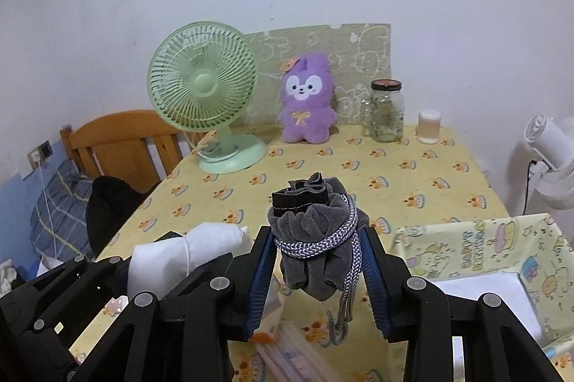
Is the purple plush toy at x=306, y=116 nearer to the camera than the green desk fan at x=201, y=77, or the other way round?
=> The green desk fan is closer.
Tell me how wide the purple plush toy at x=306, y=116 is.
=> About 0.126m across.
